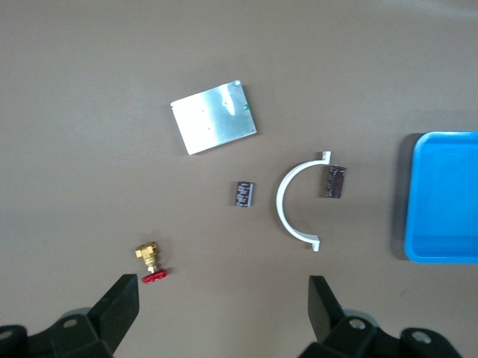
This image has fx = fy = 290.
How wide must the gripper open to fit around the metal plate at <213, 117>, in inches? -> 5.1 in
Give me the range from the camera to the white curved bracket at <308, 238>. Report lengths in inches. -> 22.6 in
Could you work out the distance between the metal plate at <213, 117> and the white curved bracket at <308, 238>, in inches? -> 11.7 in
